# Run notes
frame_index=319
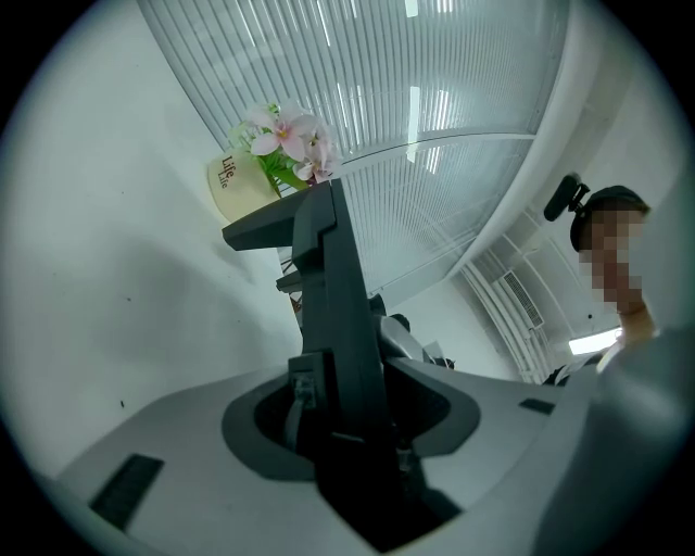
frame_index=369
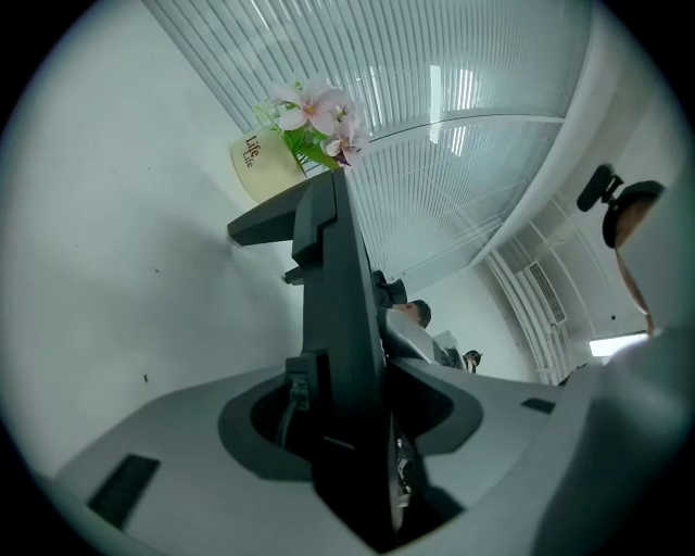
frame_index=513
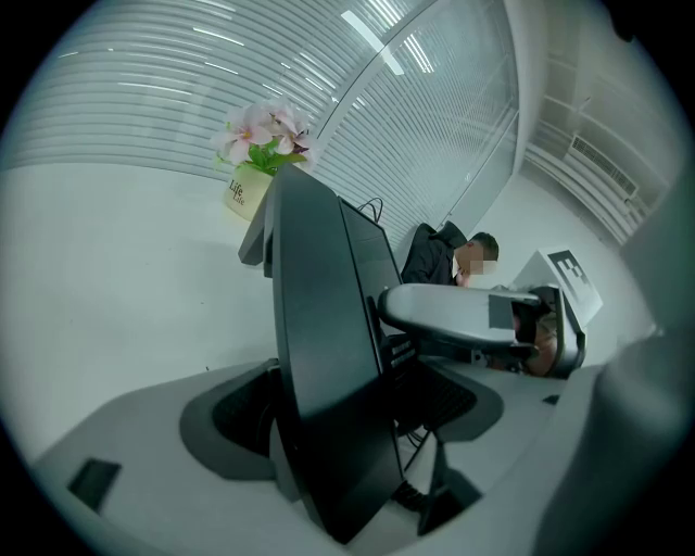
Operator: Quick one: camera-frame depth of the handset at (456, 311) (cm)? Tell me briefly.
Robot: Estimated at 7.8 cm.
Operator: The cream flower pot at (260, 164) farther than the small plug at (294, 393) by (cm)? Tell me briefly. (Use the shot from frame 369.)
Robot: About 8.6 cm further away.
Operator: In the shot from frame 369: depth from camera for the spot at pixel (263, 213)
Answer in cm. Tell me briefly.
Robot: Somewhere near 12.6 cm.
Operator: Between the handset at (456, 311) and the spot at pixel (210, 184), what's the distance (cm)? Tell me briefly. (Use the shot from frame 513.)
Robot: About 44.4 cm, straight-line.
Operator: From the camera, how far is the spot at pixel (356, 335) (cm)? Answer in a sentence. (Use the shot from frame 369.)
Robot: I'd estimate 7.8 cm.
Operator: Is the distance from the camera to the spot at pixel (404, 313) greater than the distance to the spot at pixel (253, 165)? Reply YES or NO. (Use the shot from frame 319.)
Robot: YES.
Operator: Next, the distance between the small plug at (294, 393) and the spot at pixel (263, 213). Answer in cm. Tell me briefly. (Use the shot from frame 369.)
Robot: 13.7 cm
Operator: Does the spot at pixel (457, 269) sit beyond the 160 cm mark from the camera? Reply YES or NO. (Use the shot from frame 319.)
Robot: YES.
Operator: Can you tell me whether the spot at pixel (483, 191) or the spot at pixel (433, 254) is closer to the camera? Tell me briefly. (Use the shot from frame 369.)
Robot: the spot at pixel (483, 191)
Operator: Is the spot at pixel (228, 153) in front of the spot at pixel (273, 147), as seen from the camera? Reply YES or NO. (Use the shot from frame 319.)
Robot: NO.
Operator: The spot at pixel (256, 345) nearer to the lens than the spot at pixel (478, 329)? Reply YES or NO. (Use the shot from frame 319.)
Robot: YES.
